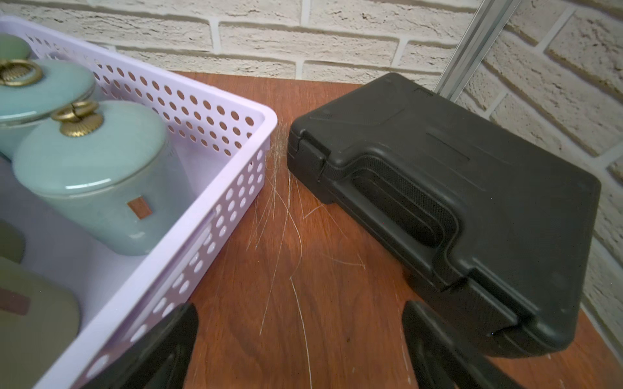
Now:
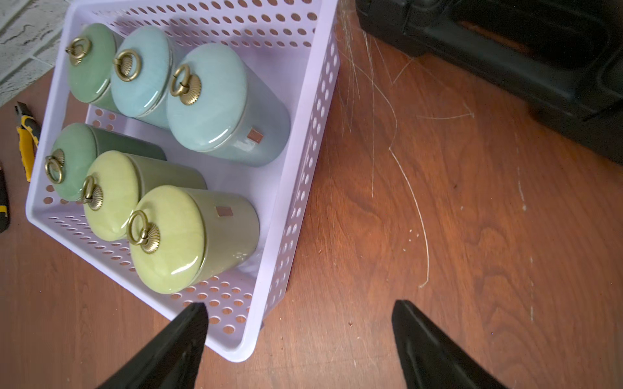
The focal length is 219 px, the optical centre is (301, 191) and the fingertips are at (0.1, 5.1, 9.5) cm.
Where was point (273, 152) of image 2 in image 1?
[152, 239]
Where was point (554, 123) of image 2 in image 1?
[421, 290]
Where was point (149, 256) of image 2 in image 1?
out of view
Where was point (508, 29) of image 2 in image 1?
[387, 208]
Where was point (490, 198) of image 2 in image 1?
[379, 361]
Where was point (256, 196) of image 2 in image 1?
[92, 296]
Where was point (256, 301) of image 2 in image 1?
out of view
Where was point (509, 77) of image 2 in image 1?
[390, 238]
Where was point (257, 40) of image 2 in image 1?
[195, 135]
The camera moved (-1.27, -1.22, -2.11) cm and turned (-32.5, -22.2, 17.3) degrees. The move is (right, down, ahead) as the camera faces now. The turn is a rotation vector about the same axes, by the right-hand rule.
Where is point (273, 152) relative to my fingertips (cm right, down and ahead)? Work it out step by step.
Same point in image 1: (152, 239)
Lens distortion: small
Without the rotation = (152, 239) rotated by (32.5, 22.2, -17.3) degrees = (255, 139)
Shift in x = 255 - 273 = -18 px
Pixels from centre = 255 - 301 = -46 px
Depth = (focal length * move right - pixels from centre * move ahead) / shift = (219 * (-1.27) - (-46) * (-2.11)) / (-18) = (-278.13 - 97.06) / (-18) = -375.19 / (-18) = 20.8 cm
Right of the camera ~ -2.7 cm
Down from the camera ~ -3.5 cm
From the fingertips = (right, down, depth) - fingertips = (-2.7, -3.5, 20.8) - (0.1, 5.1, 9.5) = (-2.8, -8.6, 11.3) cm
Between the fingers? no
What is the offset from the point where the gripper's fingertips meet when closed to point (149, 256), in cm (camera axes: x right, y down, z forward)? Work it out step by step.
Same point in image 1: out of view, so can't triangulate
Depth by eye ~ 16.7 cm
Right of the camera ~ -11.6 cm
Down from the camera ~ 4.6 cm
From the fingertips = (right, down, depth) - fingertips = (-11.6, 4.6, 16.7) - (0.1, 5.1, 9.5) = (-11.7, -0.5, 7.2) cm
Between the fingers? no
